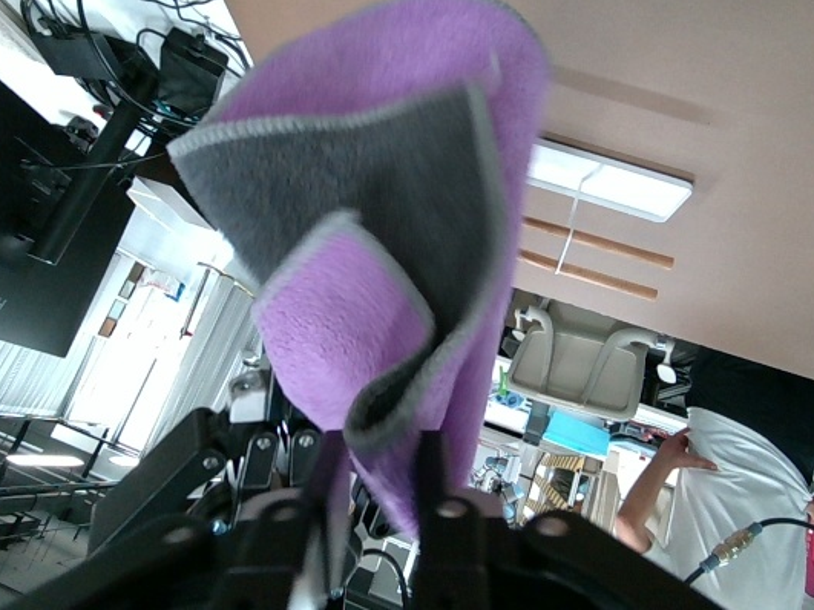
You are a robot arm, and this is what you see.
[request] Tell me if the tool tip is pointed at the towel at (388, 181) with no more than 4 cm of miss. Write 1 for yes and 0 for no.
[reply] 0
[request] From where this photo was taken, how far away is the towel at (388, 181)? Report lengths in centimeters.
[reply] Roughly 17.1 cm
